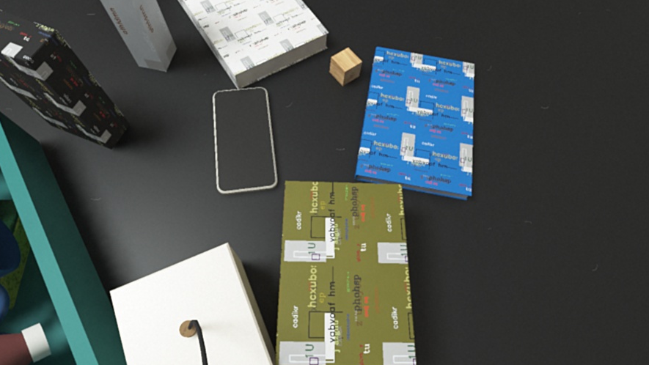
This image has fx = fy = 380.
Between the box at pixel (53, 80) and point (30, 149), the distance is 121 mm.
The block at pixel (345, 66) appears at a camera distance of 497 mm.
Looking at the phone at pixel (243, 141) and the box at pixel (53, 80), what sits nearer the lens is the box.
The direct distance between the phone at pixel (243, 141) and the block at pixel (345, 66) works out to 168 mm.
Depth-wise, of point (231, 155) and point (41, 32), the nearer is point (41, 32).
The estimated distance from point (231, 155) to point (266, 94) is 99 mm.
